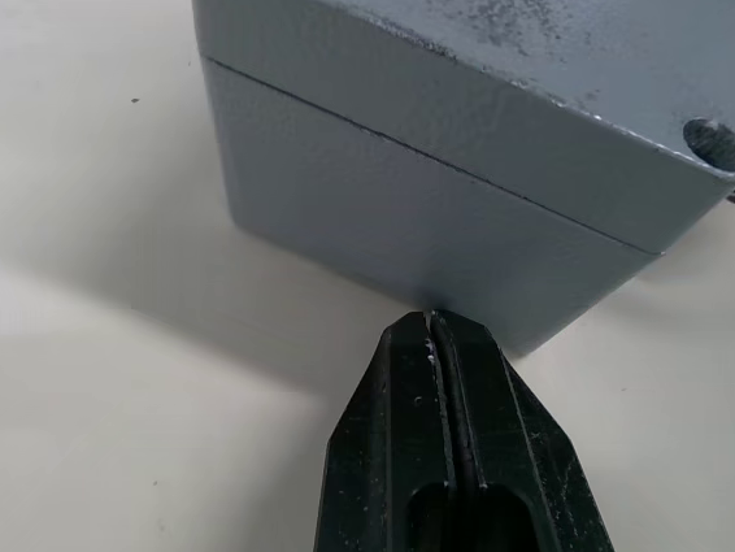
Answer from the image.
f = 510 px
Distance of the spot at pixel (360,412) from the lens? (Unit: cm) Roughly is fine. 7
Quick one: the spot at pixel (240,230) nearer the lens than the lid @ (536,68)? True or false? False
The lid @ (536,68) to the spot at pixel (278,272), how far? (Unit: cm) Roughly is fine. 7
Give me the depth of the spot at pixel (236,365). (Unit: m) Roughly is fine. 0.10
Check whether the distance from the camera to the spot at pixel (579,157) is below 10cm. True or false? True
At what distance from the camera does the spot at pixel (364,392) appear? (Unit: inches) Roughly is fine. 3
